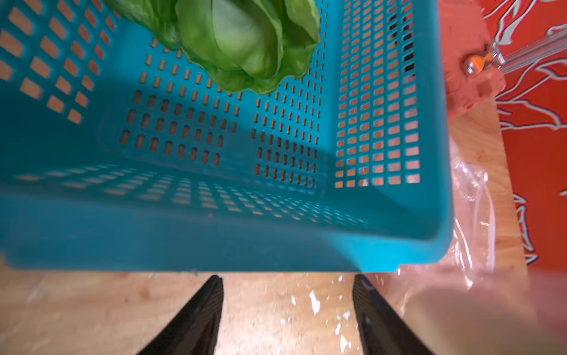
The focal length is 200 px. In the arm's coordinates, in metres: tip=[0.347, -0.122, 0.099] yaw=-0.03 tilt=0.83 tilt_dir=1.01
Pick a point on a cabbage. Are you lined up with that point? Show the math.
Cabbage: pixel (252, 41)
Going straight down, the gripper lands at: (239, 256)
Gap right in the picture ≈ -0.013 m (measured in the arm's xy plane; from this camera angle, the point appears right of the landing spot)
Gap up in the picture ≈ 0.145 m
Picture right, in the arm's axes = (cos(yaw), sin(yaw)) = (cos(-0.03), sin(-0.03)) = (1.000, -0.030)
Picture up, in the arm's axes = (-sin(yaw), cos(yaw)) = (0.030, 1.000)
Move = gap right * picture right + gap up * picture up = -0.013 * (1.000, -0.030) + 0.145 * (0.030, 1.000) = (-0.009, 0.145) m
New position = tip + move = (0.347, -0.122) + (-0.009, 0.145) = (0.338, 0.023) m
Distance to move = sqrt((-0.009)^2 + 0.145^2) = 0.145 m
Lined up (within 0.02 m)? 0.145 >= 0.02, so no
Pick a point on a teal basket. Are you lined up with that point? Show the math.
Teal basket: pixel (144, 124)
Going straight down, the gripper lands at: (239, 256)
Gap right in the picture ≈ -0.077 m
Gap up in the picture ≈ 0.092 m
Picture right, in the arm's axes = (cos(yaw), sin(yaw)) = (cos(-0.03), sin(-0.03)) = (1.000, -0.030)
Picture up, in the arm's axes = (-sin(yaw), cos(yaw)) = (0.030, 1.000)
Move = gap right * picture right + gap up * picture up = -0.077 * (1.000, -0.030) + 0.092 * (0.030, 1.000) = (-0.074, 0.094) m
New position = tip + move = (0.347, -0.122) + (-0.074, 0.094) = (0.273, -0.028) m
Distance to move = sqrt((-0.074)^2 + 0.094^2) = 0.120 m
Lined up (within 0.02 m)? 0.120 >= 0.02, so no
